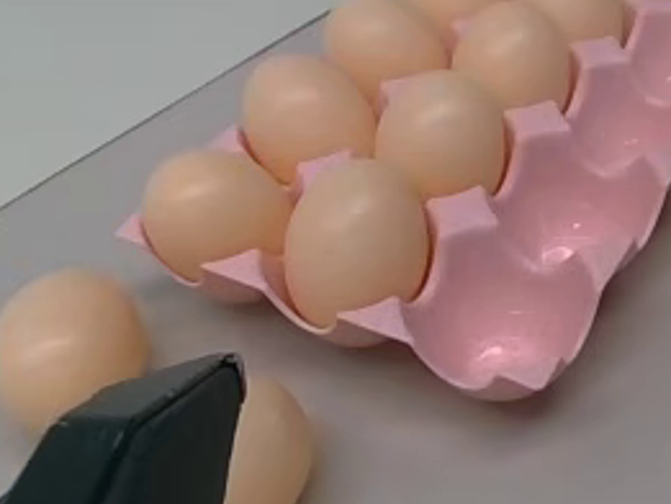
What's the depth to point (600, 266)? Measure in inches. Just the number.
10.0

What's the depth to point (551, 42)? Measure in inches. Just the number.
12.6

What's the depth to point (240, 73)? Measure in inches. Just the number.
16.9

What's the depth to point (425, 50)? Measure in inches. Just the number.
13.5

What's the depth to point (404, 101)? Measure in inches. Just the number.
11.8

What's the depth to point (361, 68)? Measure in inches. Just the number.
13.4

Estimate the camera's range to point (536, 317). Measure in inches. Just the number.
10.6

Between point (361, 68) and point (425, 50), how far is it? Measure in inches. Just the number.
0.9

